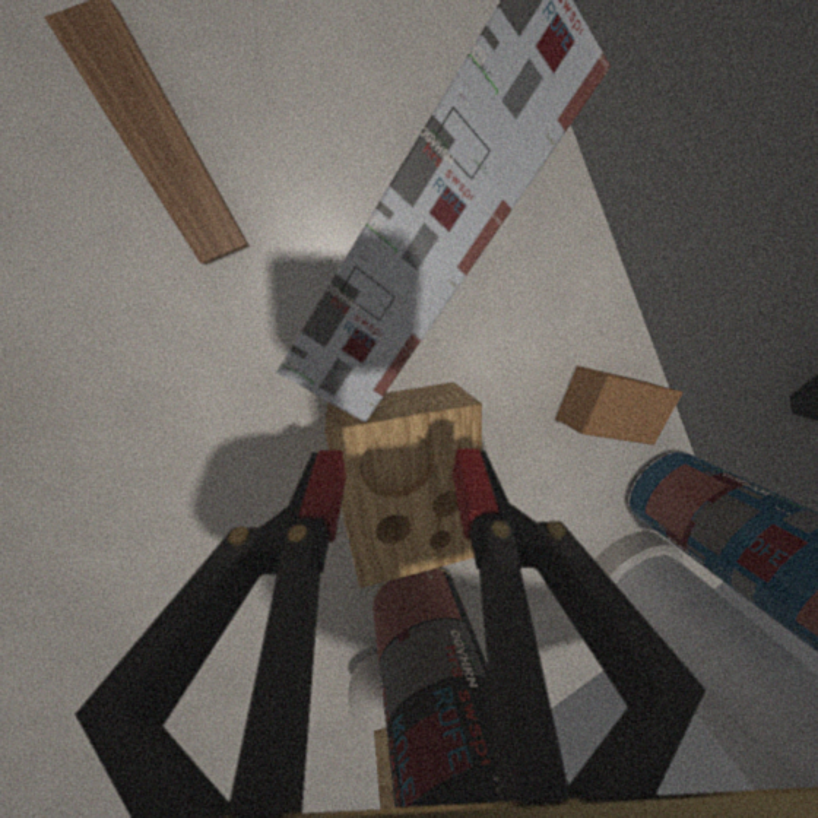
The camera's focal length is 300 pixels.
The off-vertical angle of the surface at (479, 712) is 0°.
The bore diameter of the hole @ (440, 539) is 1.3 centimeters.
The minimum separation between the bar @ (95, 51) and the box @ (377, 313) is 3.7 centimeters.
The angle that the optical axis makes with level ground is 65°.
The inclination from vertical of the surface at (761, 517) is 0°.
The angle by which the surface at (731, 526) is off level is 90°.
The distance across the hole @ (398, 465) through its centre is 3.7 centimeters.
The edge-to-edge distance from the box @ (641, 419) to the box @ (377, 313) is 10.9 centimeters.
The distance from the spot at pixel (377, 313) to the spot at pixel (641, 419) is 18.0 centimeters.
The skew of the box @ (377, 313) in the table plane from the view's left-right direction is 54°.
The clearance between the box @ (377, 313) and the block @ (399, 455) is 0.5 centimeters.
